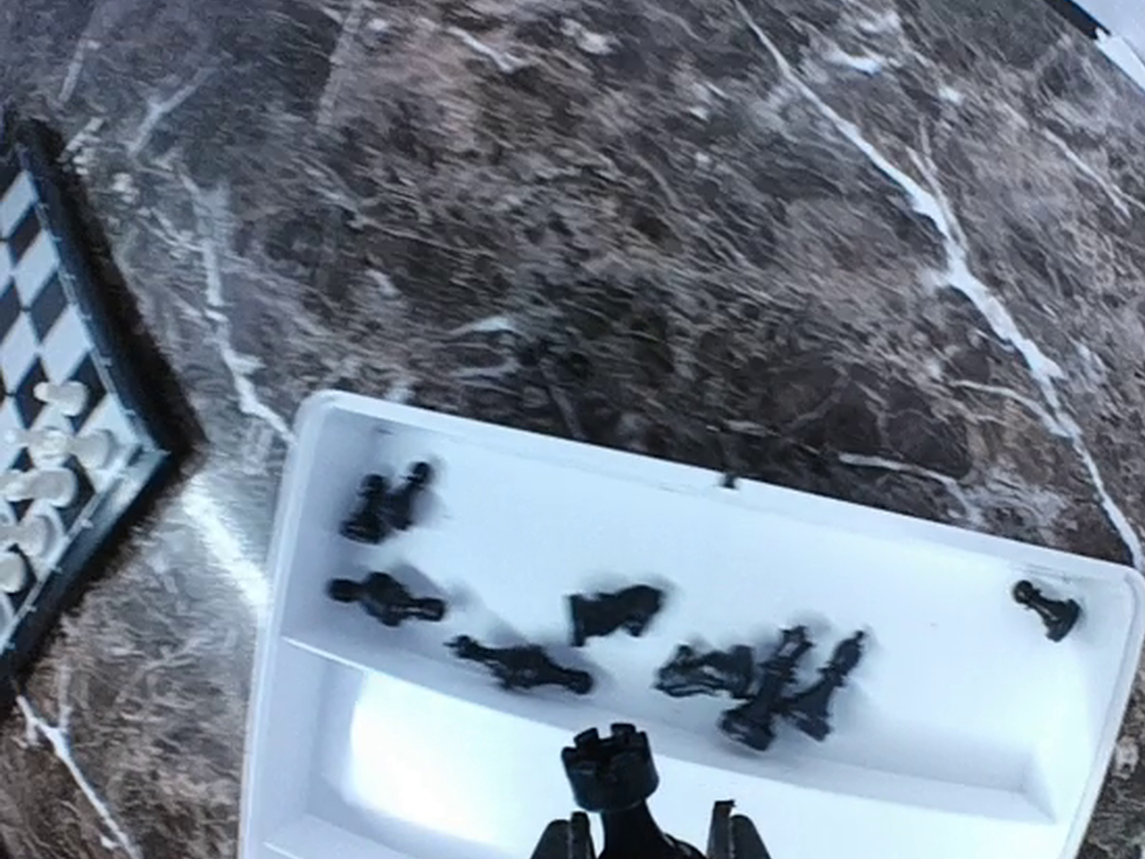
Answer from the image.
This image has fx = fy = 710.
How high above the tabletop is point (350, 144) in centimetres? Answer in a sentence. It's 0.0 cm up.
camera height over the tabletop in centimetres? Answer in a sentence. It's 23.6 cm up.
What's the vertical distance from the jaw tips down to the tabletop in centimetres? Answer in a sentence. The drop is 13.9 cm.
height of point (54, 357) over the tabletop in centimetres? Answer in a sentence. It's 1.7 cm up.
